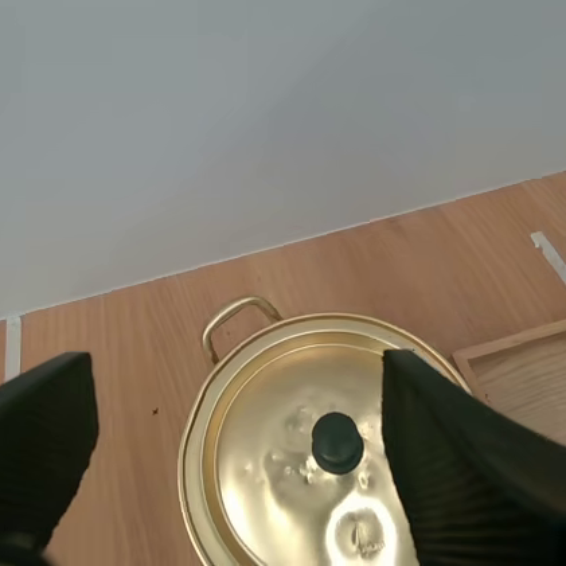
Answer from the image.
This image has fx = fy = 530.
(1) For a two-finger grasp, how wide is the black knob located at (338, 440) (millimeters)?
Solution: Best guess: 26 mm.
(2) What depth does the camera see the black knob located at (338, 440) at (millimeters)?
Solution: Estimated at 264 mm.
